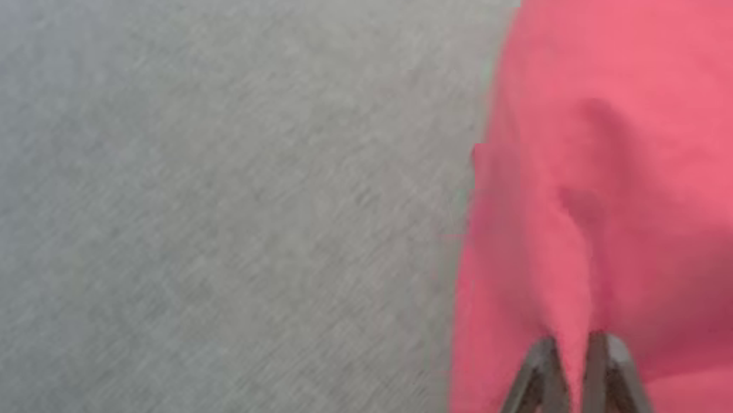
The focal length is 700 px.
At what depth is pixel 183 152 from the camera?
0.224m

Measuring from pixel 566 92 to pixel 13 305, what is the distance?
0.496 feet

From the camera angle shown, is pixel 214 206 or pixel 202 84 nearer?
pixel 214 206

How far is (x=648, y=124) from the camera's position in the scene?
0.407 feet

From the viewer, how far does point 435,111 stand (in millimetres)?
214

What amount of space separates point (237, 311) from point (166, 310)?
18mm

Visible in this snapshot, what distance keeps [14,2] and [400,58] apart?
0.483 ft

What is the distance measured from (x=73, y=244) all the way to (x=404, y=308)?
0.310 ft

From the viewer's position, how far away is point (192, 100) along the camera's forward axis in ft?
0.782

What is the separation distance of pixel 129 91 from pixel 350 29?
70 mm

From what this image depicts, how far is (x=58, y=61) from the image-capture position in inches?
10.49

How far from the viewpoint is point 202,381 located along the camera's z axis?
173mm

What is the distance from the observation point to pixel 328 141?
8.43 inches

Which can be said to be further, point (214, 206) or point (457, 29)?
point (457, 29)

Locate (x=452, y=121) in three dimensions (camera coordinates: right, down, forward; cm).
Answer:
(2.5, -2.5, 21.0)

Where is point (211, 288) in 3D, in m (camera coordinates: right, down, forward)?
(-0.037, 0.021, 0.189)

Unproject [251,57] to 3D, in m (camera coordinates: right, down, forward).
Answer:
(-0.034, -0.046, 0.247)

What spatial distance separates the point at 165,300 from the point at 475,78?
0.354 feet

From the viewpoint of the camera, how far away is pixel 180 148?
0.740ft

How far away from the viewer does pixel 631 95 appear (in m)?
0.131
